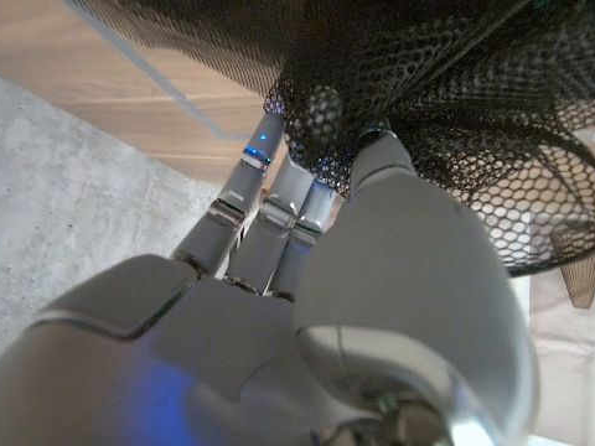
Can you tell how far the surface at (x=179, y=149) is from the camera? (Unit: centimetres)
approx. 49 cm
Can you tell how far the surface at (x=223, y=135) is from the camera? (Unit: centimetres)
approx. 40 cm
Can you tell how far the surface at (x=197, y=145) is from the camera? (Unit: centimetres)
approx. 46 cm
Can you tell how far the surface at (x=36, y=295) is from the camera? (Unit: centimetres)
approx. 39 cm
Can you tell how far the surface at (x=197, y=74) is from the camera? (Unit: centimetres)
approx. 27 cm
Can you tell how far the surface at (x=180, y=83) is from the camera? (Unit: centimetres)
approx. 29 cm
